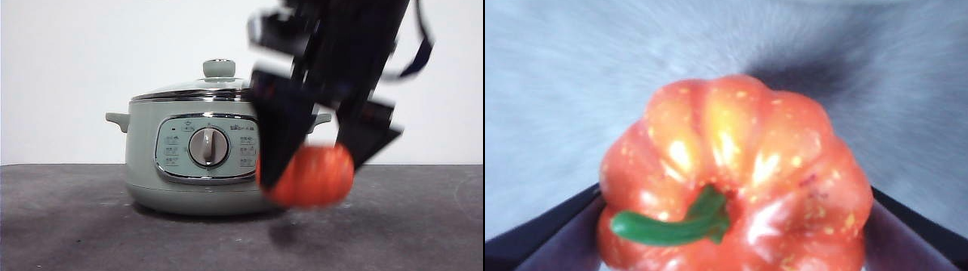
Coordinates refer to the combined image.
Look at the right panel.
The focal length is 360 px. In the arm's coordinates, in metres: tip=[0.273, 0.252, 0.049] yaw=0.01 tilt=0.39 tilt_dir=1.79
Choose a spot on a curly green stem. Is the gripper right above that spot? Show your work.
Curly green stem: pixel (673, 224)
Spot straight below the gripper: (732, 186)
Error right in the picture ≈ -0.008 m
Error up in the picture ≈ 0.002 m
Picture right, in the arm's axes = (cos(yaw), sin(yaw)) = (cos(0.01), sin(0.01)) = (1.000, 0.010)
Picture up, in the arm's axes = (-sin(yaw), cos(yaw)) = (-0.010, 1.000)
Move = error right × picture right + error up × picture up = -0.008 × (1.000, 0.010) + 0.002 × (-0.010, 1.000) = (-0.008, 0.002) m
New position = tip + move = (0.273, 0.252) + (-0.008, 0.002) = (0.265, 0.254) m
Distance to move = √((-0.008)² + 0.002²) = 0.008 m
Lined up (within 0.02 m)? 0.008 < 0.02, so yes
